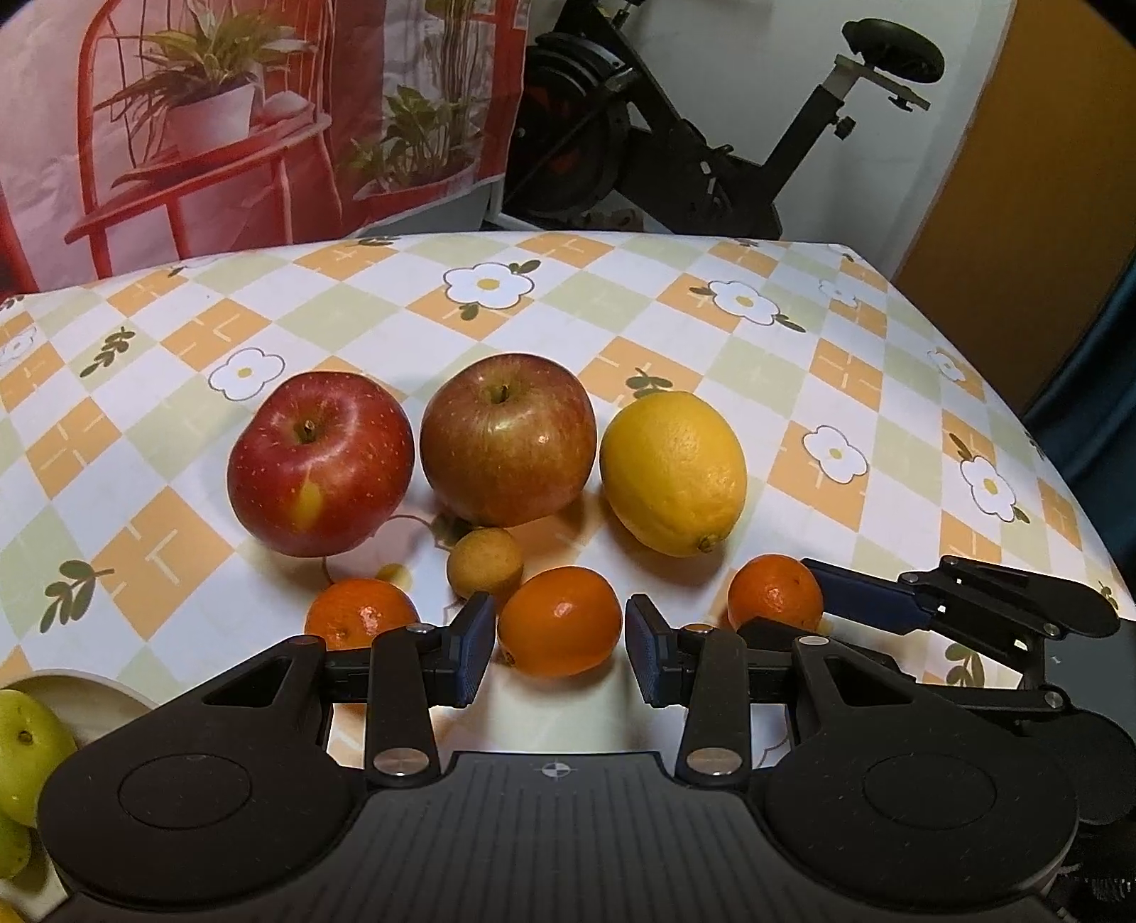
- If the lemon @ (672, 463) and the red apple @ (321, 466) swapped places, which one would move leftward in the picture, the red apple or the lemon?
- The lemon.
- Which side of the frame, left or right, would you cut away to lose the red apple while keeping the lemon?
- Left.
